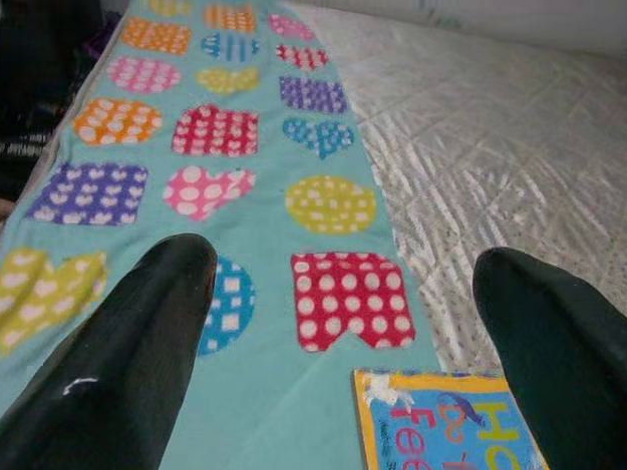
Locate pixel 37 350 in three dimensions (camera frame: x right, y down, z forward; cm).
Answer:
(-23.0, 9.6, 34.0)

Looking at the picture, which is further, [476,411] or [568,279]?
[476,411]

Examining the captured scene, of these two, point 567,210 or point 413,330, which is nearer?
point 413,330

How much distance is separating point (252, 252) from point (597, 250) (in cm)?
50.1

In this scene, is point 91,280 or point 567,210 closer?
point 91,280

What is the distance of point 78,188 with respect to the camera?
1.588 ft

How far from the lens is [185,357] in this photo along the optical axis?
0.083m

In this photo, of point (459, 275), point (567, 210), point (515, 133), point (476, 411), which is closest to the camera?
point (476, 411)

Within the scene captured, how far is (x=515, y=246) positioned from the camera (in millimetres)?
559

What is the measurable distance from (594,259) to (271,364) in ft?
1.609

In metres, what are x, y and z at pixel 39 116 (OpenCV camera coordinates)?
(-0.657, -0.284, 0.981)

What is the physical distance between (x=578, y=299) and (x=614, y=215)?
0.751 m

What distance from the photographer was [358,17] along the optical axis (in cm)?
117.7

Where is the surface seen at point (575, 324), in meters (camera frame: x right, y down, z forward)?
(0.042, 0.014, 0.064)

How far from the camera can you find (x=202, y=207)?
49.8cm

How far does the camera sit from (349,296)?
442mm

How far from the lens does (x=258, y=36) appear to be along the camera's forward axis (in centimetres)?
89.1

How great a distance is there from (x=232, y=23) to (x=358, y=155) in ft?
1.664

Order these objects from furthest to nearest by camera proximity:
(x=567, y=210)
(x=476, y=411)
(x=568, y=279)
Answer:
(x=567, y=210), (x=476, y=411), (x=568, y=279)

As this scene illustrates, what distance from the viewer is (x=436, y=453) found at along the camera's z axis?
0.331 meters

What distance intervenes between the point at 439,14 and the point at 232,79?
0.848m

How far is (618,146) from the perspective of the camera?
875 mm

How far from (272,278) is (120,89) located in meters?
0.426
